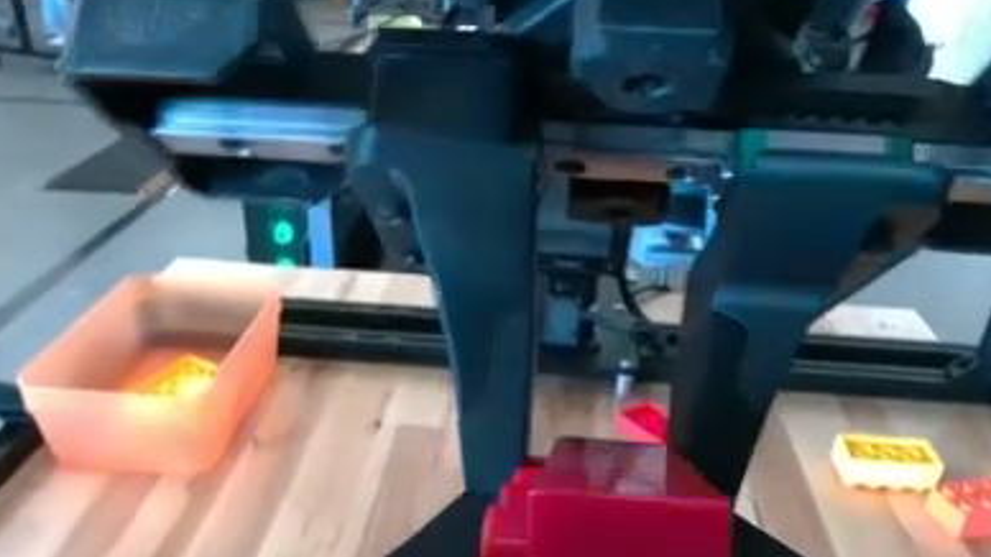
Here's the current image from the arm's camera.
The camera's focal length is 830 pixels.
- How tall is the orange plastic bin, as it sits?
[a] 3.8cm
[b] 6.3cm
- b
